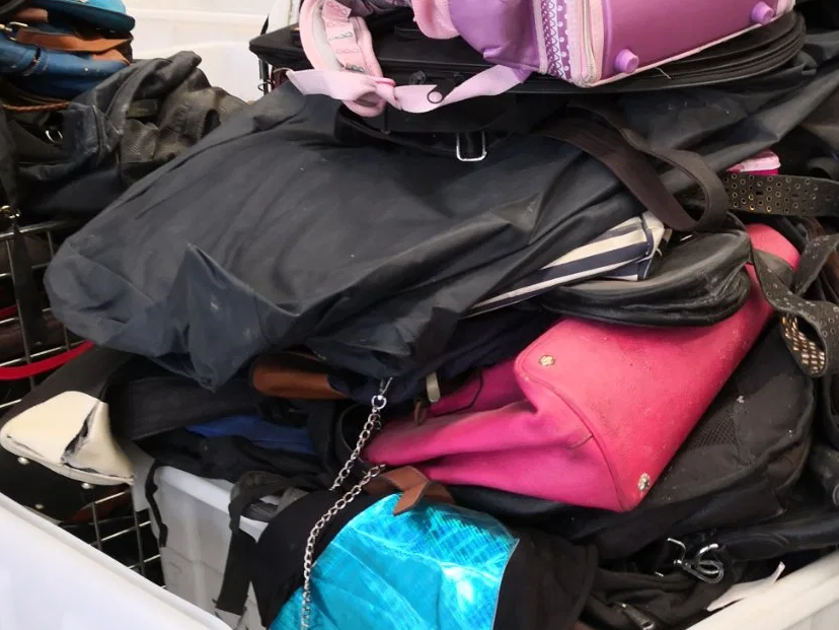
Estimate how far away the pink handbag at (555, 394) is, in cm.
96.9
